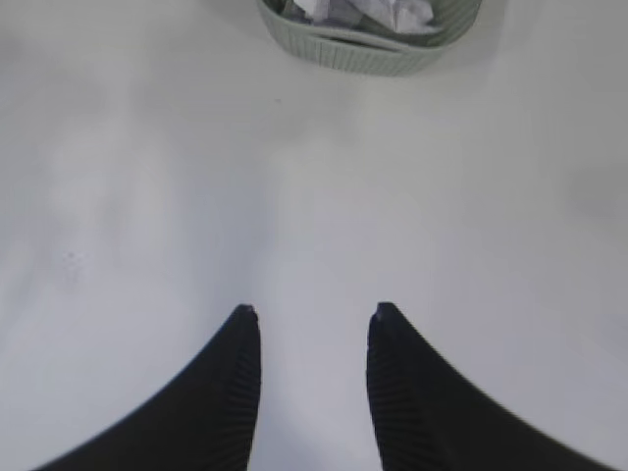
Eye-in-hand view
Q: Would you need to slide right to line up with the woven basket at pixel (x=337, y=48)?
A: Yep.
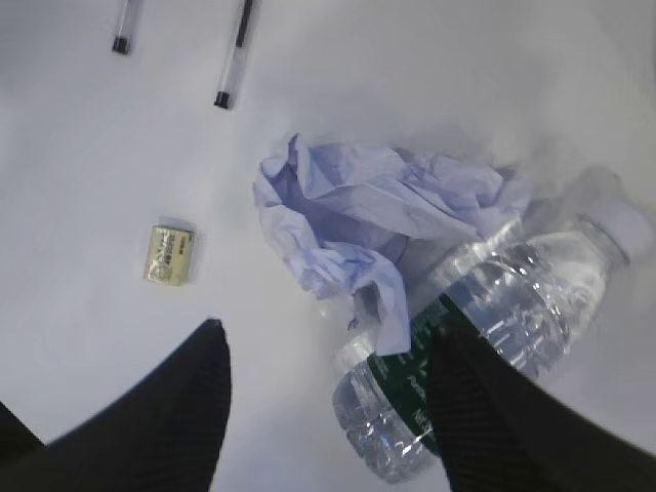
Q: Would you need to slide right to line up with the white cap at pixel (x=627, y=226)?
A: Yep.
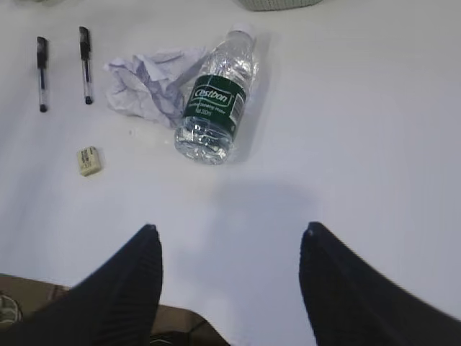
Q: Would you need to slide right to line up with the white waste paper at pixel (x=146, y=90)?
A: Nope.
